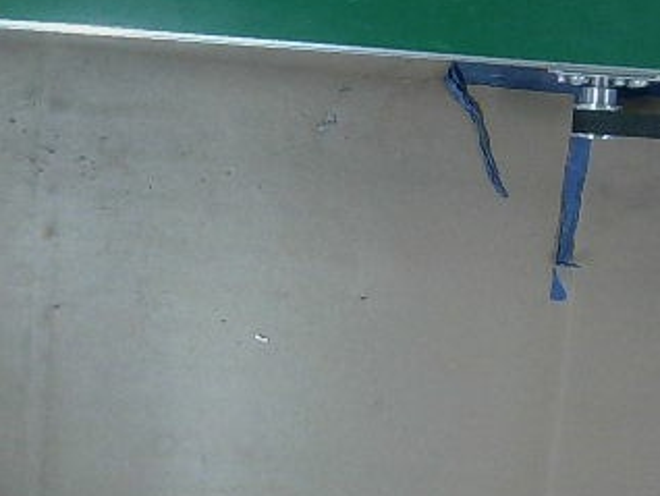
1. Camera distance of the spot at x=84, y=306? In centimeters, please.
About 48.4cm from the camera.
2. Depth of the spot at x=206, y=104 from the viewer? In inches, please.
Roughly 18.2in from the viewpoint.
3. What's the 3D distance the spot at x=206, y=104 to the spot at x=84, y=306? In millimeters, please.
Somewhere around 114mm.
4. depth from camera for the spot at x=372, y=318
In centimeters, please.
46.2cm.
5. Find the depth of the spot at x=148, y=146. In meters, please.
0.468m.
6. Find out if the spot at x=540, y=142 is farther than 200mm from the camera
yes
